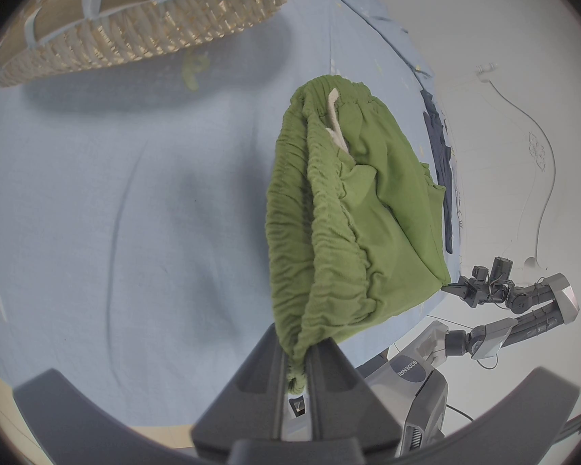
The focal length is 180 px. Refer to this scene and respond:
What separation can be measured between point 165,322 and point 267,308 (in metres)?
0.069

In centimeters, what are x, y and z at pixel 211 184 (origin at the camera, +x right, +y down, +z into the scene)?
(-5.0, -3.0, 10.5)

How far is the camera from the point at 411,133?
32.9 cm

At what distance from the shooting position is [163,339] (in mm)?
80

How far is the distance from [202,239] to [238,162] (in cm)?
5.8

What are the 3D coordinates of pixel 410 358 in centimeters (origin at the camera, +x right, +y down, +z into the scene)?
(24.0, 25.4, 26.2)

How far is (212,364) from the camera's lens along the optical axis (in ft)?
0.309

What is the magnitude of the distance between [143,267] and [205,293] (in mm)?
40

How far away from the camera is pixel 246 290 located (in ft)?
0.374

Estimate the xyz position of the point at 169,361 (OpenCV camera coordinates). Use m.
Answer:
(-0.074, 0.079, 0.080)

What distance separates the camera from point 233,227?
0.112m

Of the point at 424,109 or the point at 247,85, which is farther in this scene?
the point at 424,109

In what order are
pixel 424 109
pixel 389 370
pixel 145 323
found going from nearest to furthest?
pixel 145 323 < pixel 389 370 < pixel 424 109

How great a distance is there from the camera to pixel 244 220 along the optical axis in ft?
0.381

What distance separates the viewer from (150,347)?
7.5 cm

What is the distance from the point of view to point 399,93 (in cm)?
32.6

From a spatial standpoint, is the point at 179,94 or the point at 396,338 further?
the point at 396,338

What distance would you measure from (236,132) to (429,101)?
2.893 feet

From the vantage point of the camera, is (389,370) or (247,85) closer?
(247,85)

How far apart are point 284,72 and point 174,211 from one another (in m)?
0.166

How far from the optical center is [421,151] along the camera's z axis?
366mm

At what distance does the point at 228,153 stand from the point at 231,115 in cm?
3.2

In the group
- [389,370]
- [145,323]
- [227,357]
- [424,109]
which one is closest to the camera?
[145,323]
